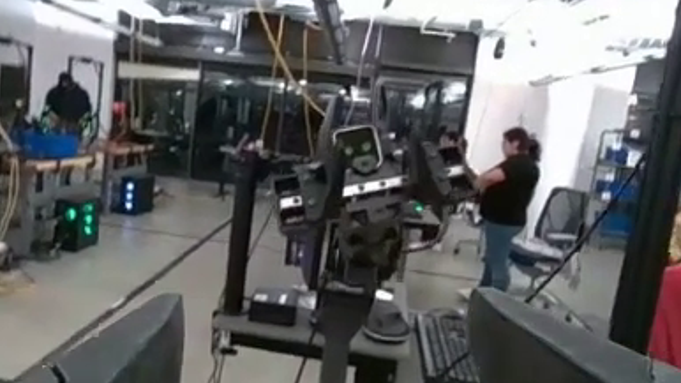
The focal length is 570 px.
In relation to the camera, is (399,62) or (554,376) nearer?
(554,376)

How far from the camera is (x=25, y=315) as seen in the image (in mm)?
3194

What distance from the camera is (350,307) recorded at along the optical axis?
0.875 metres

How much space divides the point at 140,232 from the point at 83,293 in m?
1.699

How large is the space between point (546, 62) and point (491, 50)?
1.728ft

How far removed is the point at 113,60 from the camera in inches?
213.23

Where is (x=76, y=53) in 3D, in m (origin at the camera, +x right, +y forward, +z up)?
(-2.543, 5.261, 1.330)

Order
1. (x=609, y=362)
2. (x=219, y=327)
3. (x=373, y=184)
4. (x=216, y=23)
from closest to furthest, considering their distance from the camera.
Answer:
(x=609, y=362) → (x=373, y=184) → (x=219, y=327) → (x=216, y=23)

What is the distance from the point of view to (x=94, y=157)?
497.3cm

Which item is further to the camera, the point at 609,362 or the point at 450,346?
the point at 450,346

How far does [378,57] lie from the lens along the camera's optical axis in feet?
18.700

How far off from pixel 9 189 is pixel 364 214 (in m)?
4.265

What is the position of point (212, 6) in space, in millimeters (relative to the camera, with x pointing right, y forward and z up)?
(-1238, 5416, 1778)

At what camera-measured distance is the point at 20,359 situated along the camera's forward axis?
2.723 metres

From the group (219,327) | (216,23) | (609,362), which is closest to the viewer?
(609,362)

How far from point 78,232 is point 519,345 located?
4953mm

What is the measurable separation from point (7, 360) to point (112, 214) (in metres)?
3.165

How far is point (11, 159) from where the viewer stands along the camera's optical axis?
12.982 feet

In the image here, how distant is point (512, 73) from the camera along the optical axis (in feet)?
18.876

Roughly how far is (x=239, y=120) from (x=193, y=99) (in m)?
0.496

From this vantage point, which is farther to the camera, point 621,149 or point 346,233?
point 621,149

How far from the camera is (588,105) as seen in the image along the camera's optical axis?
5758mm

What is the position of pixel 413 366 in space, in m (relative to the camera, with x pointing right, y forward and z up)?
(0.169, 1.366, -0.413)
